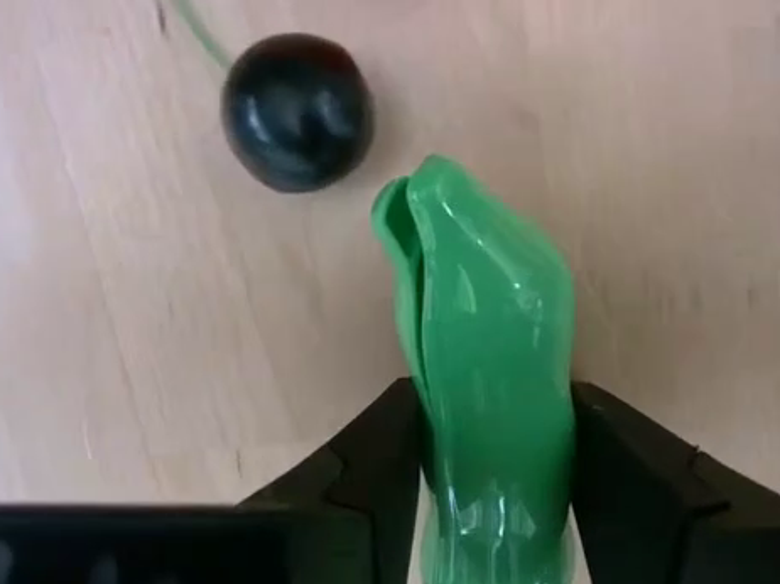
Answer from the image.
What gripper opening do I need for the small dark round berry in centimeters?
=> Around 2.4 centimetres.
